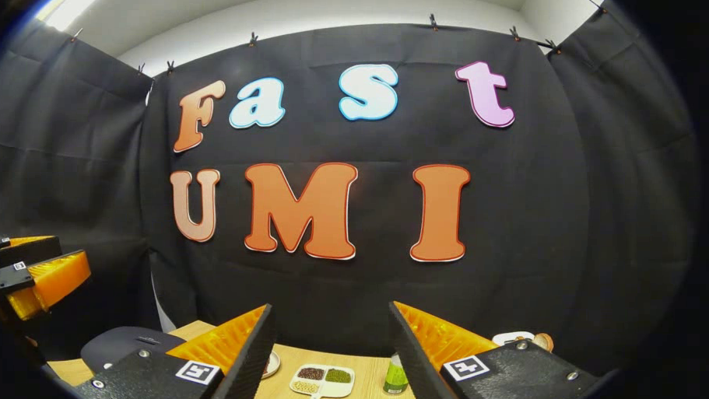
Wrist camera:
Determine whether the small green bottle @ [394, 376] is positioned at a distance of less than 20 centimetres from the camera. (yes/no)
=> no
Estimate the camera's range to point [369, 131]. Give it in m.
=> roughly 0.715 metres
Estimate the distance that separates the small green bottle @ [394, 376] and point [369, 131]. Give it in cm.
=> roughly 74.5 centimetres
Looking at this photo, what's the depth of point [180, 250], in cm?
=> roughly 79.7 centimetres
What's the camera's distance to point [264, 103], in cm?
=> roughly 75.0 centimetres
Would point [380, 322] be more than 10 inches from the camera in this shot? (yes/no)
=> yes
